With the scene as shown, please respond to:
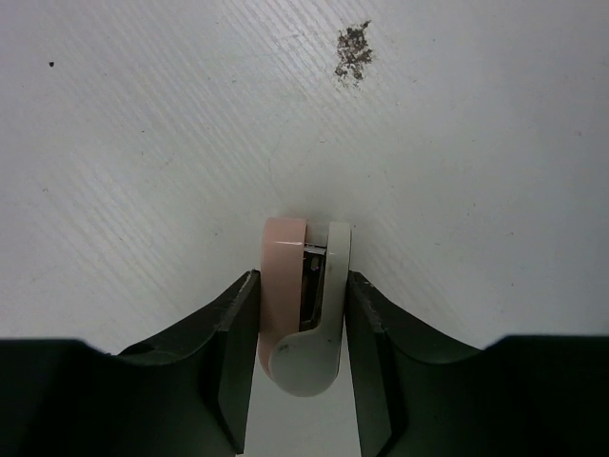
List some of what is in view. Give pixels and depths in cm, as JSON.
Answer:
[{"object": "desk", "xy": [144, 114], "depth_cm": 14.6}]

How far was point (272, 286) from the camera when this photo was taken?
0.135m

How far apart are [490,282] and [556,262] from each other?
29 mm

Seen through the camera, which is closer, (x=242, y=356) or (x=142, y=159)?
(x=242, y=356)

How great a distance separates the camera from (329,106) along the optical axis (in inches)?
5.74

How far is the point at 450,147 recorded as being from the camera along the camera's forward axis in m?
0.149

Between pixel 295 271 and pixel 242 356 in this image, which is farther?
pixel 295 271

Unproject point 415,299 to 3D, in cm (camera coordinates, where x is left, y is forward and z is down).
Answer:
(-4.9, 16.2, 3.1)

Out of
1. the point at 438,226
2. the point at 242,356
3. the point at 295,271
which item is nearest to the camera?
the point at 242,356

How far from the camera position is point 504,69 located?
143 mm

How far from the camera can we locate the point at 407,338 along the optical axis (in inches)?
3.15

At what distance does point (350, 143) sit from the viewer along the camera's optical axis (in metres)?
0.149

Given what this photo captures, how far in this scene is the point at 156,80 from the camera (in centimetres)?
14.4

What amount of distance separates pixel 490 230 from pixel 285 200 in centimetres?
8.6

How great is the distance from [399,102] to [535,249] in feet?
0.279

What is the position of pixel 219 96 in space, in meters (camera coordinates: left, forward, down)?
(0.032, 0.145, -0.051)

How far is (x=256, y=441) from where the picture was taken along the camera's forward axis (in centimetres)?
17.6

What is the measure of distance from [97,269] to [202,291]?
1.79 inches
